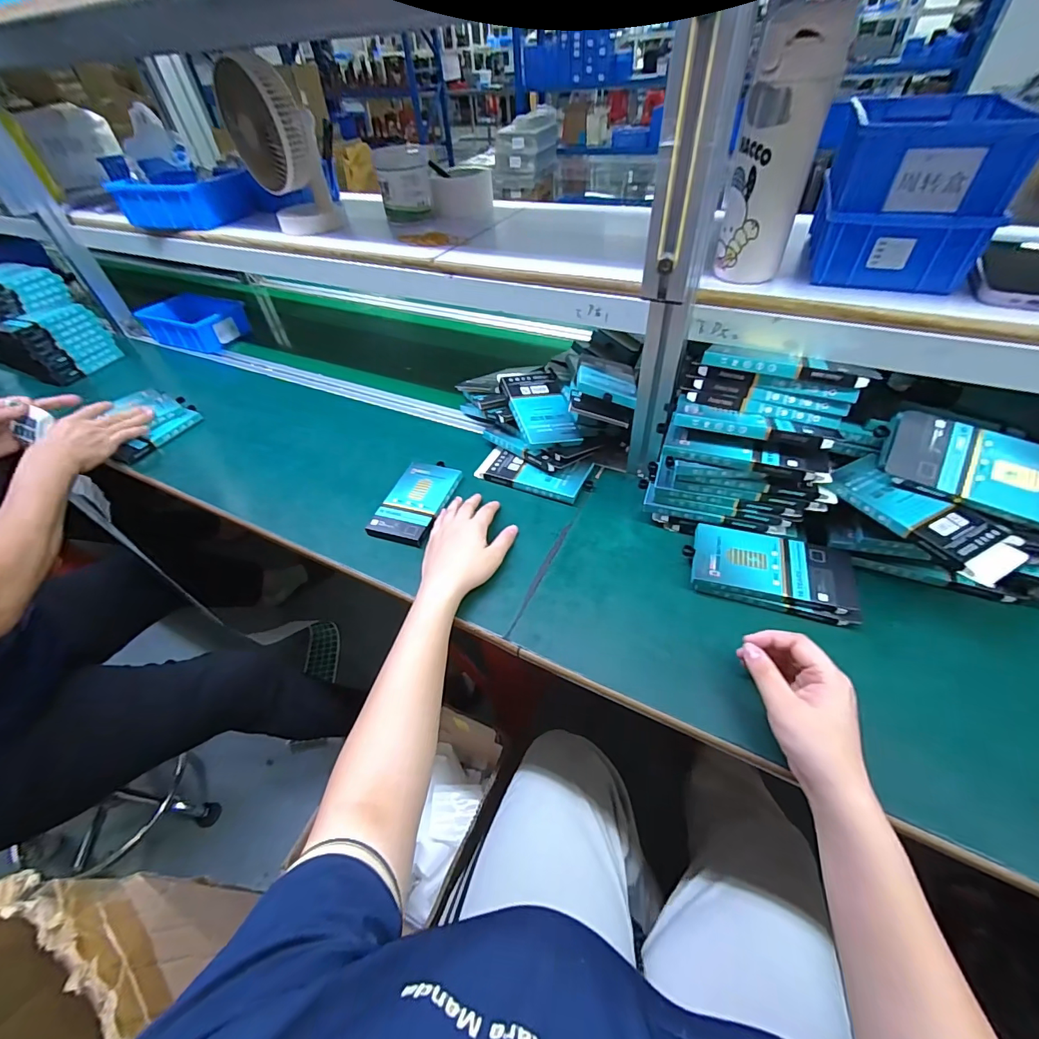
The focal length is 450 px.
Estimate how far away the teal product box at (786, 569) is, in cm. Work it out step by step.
Edges: (693, 552), (857, 592)
Physical span: about 18.3 cm
Span in the image = sqrt((857 - 693)^2 + (592 - 552)^2) = 169 px
Distance from the camera = focal length * physical span / span in the image = 450 * 18.3 / 169 = 48.7 cm
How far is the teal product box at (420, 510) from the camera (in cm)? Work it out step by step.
Edges: (441, 464), (390, 541)
Physical span: about 12.2 cm
Span in the image = sqrt((441 - 390)^2 + (541 - 464)^2) = 92 px
Distance from the camera = focal length * physical span / span in the image = 450 * 12.2 / 92 = 59.7 cm
